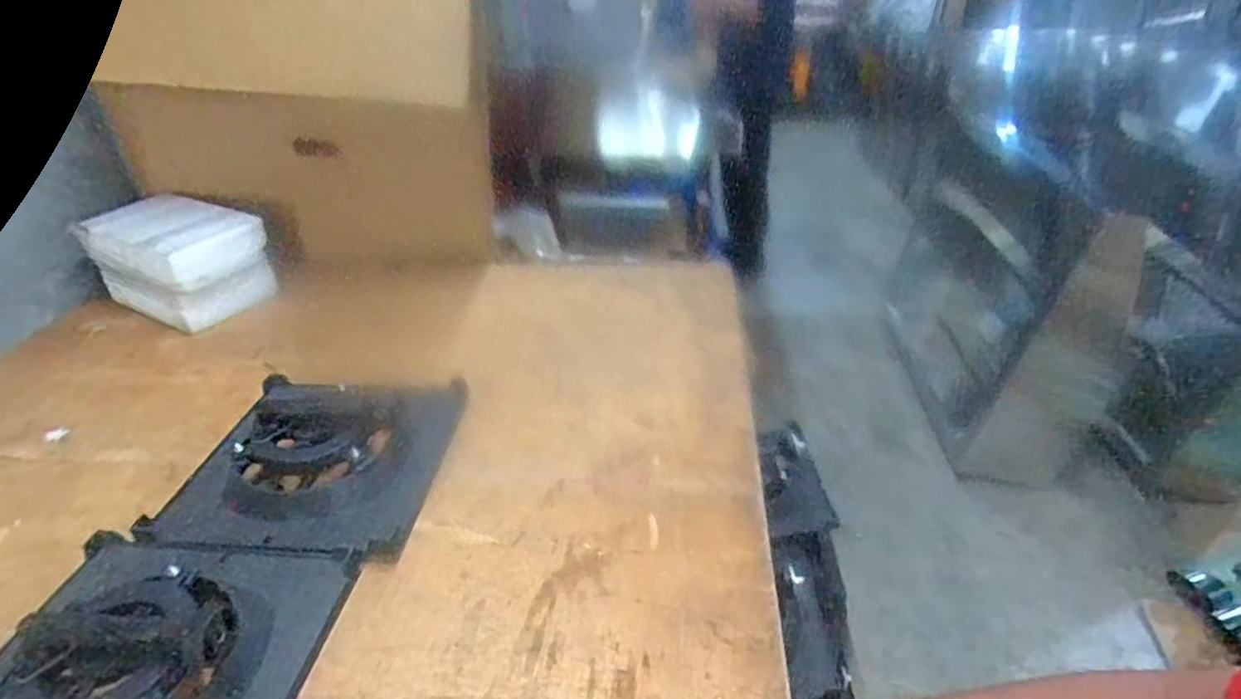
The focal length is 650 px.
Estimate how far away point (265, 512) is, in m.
0.755
